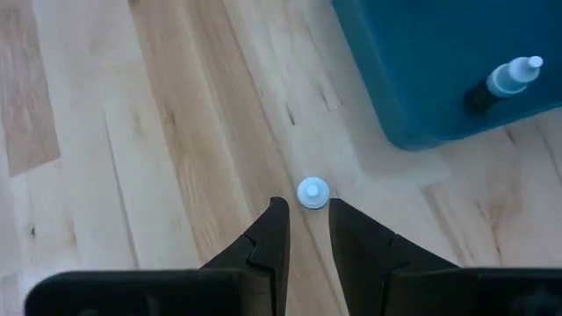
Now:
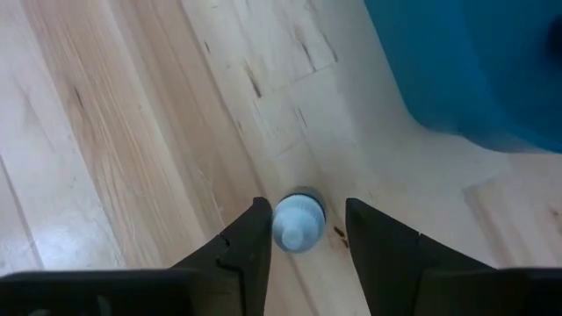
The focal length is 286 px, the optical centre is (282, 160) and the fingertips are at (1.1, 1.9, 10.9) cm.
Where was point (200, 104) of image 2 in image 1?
[254, 127]
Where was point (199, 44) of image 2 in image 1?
[257, 91]
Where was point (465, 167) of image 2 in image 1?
[421, 172]
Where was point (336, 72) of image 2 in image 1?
[342, 111]
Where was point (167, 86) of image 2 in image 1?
[233, 114]
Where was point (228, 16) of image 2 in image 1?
[277, 76]
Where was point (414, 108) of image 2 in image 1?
[389, 134]
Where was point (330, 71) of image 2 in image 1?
[338, 111]
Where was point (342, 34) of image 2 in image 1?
[346, 90]
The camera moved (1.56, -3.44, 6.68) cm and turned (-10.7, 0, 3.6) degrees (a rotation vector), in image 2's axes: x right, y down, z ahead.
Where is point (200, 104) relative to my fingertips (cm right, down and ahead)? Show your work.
Match in image 1: (254, 127)
Lens distortion: small
Without the rotation = (254, 127) rotated by (10.7, 0, -3.6) degrees = (249, 73)
Disparity in x = 249 − 200 = 49 px
Pixels from centre = 249 − 282 = -33 px
Depth = (focal length × move right − pixels from centre × move ahead) ÷ disparity = (286 × 1.56 − (-33) × 6.68) ÷ 49 = (446.16 − (-220.44)) ÷ 49 = 666.6 ÷ 49 = 13.6 cm
Right of the camera = (x − centre x) × depth ÷ focal length = (200 − 282) × 13.6 ÷ 286 = -3.9 cm
Down from the camera = (y − centre y) × depth ÷ focal length = (104 − 160) × 13.6 ÷ 286 = -2.7 cm
Offset = (right, down, depth) − fingertips = (-3.9, -2.7, 13.6) − (1.1, 1.9, 10.9) = (-5.0, -4.6, 2.7) cm
Between the fingers? no
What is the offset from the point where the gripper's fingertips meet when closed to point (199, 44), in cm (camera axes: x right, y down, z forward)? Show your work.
Match in image 1: (257, 91)
Lens distortion: small
Without the rotation = (257, 91) rotated by (10.7, 0, -3.6) degrees = (249, 33)
Disparity in x = 249 − 199 = 50 px
Pixels from centre = 249 − 282 = -33 px
Depth = (focal length × move right − pixels from centre × move ahead) ÷ disparity = (286 × 1.56 − (-33) × 6.68) ÷ 50 = (446.16 − (-220.44)) ÷ 50 = 666.6 ÷ 50 = 13.3 cm
Right of the camera = (x − centre x) × depth ÷ focal length = (199 − 282) × 13.3 ÷ 286 = -3.9 cm
Down from the camera = (y − centre y) × depth ÷ focal length = (44 − 160) × 13.3 ÷ 286 = -5.4 cm
Offset = (right, down, depth) − fingertips = (-3.9, -5.4, 13.3) − (1.1, 1.9, 10.9) = (-5.0, -7.3, 2.4) cm
Between the fingers? no
